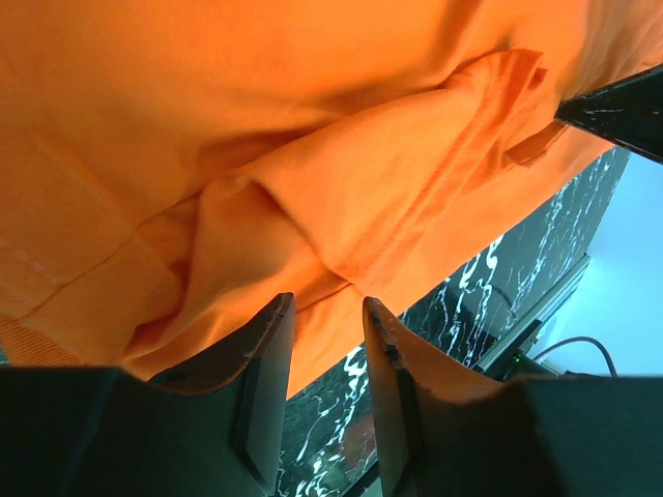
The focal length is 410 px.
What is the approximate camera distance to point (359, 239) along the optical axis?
0.170 meters

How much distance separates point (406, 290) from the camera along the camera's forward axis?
0.236 metres

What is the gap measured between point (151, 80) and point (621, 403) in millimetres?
112

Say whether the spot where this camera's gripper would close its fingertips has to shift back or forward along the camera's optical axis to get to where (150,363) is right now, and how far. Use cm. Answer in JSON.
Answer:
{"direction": "back", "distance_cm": 2.5}

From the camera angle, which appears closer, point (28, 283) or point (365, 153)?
point (28, 283)

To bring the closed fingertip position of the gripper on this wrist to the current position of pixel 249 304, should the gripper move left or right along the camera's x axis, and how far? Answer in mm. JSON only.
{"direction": "left", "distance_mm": 28}

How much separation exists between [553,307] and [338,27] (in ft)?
2.258

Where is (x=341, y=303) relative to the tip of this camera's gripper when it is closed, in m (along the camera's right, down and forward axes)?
(0.006, 0.004, 0.031)

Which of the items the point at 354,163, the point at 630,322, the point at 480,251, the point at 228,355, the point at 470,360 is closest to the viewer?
the point at 228,355

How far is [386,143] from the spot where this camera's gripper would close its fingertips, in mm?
65

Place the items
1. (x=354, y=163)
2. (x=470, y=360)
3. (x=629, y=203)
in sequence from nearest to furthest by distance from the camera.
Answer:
(x=354, y=163) < (x=470, y=360) < (x=629, y=203)

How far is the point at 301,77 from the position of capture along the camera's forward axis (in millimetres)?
133

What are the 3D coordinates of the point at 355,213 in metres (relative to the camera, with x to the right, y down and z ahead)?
(0.009, -0.015, 0.160)

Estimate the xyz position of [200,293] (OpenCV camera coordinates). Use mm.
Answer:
(-40, 12, 122)

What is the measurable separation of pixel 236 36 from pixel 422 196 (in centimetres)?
10.8

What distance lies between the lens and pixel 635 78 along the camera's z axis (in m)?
0.251

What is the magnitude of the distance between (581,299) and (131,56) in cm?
89.3

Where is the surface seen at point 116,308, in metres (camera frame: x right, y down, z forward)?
(-0.060, 0.015, 0.110)

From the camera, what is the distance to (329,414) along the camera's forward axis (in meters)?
0.273

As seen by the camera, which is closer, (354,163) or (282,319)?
(282,319)

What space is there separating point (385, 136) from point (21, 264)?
0.119 m

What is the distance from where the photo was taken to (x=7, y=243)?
0.088 m

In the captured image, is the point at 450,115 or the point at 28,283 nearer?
the point at 28,283

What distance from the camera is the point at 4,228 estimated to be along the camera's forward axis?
0.287 feet

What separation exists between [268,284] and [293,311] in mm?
14

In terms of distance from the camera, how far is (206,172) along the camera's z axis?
12.1 cm

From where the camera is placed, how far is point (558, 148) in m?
0.314
